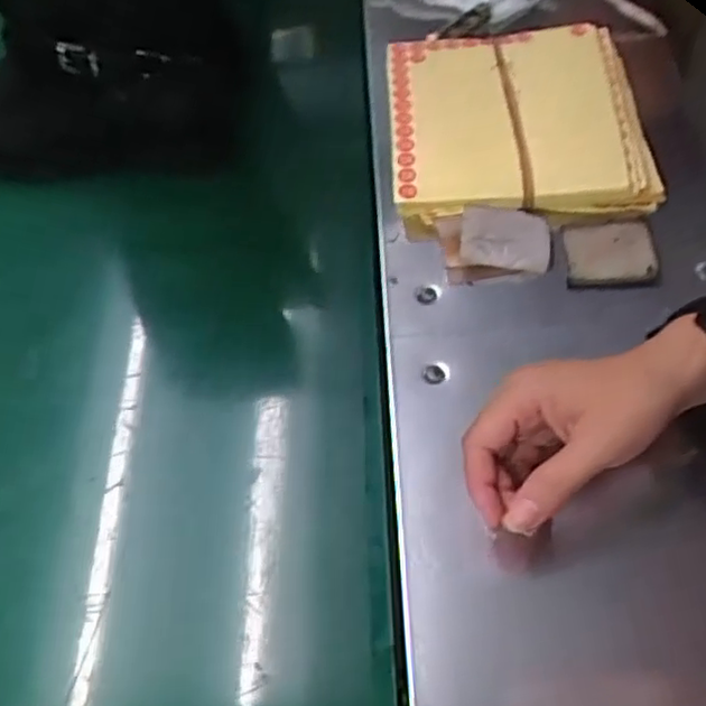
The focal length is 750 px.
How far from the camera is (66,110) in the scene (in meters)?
0.559

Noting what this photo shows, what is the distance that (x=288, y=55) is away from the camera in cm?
165.6

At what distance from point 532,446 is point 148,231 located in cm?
45.8

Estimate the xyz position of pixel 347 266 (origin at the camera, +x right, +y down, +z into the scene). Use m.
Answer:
(-0.007, -0.114, 0.988)

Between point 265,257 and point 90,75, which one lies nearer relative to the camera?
point 90,75

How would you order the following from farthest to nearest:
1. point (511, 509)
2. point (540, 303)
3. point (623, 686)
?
point (623, 686), point (540, 303), point (511, 509)

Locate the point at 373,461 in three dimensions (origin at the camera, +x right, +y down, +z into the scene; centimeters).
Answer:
(1.3, 6.6, 46.1)

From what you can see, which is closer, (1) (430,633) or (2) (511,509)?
(2) (511,509)

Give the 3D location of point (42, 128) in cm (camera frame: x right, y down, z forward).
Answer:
(-23.8, -17.2, 57.5)

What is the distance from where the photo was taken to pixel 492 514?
1.226ft

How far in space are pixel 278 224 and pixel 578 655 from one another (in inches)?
21.04

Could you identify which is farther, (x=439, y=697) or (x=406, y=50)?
(x=439, y=697)

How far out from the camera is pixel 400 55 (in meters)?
0.601

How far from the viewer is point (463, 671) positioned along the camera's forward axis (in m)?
0.675

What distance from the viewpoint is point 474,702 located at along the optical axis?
66.7 cm

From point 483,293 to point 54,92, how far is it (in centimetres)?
33.9

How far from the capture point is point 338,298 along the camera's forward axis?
1005mm

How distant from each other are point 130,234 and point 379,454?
385mm

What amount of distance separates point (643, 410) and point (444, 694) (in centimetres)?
40.8

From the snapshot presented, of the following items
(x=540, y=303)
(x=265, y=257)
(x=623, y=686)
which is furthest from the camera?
(x=265, y=257)

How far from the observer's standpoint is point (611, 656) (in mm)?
665

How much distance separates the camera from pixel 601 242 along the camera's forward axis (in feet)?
1.661

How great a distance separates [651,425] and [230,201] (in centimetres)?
50.7
